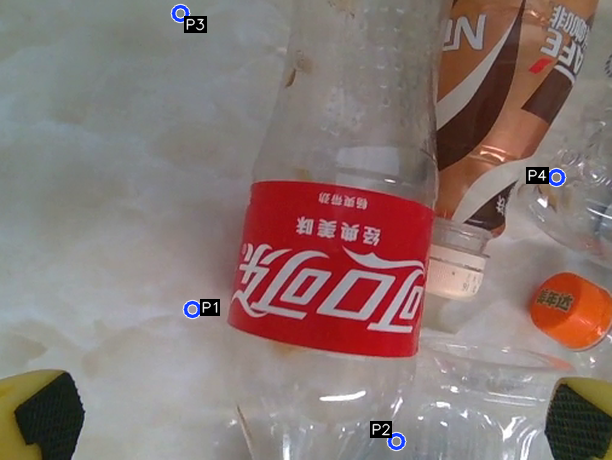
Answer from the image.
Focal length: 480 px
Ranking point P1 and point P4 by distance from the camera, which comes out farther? point P4
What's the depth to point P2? The camera is 7.9 inches from point P2.
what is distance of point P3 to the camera That's 7.0 inches.
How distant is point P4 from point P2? That's roughly 5.2 inches.
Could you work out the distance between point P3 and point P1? Straight line: 4.3 inches.
